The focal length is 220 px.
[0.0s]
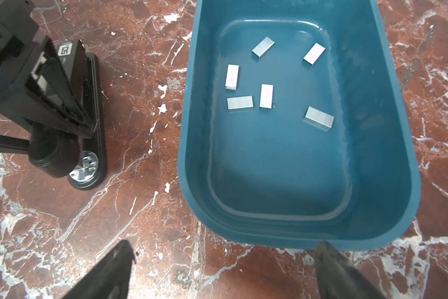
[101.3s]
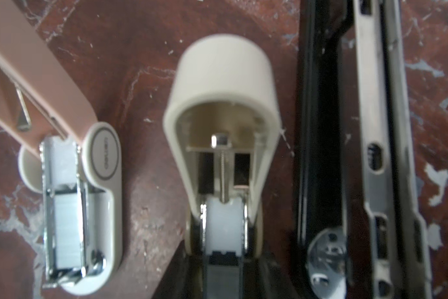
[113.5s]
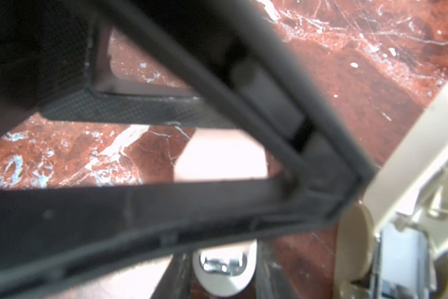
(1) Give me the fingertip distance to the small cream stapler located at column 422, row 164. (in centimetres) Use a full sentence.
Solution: From the fingertips, the distance to the small cream stapler located at column 422, row 164 comes to 7.8 cm.
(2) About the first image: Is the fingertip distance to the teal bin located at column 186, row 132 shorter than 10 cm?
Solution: Yes.
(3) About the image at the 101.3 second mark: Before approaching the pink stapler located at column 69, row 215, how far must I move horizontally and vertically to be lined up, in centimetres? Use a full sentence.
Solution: The sideways and vertical offset from the gripper's axis to the pink stapler located at column 69, row 215 is 5.9 cm left and 1.8 cm up.
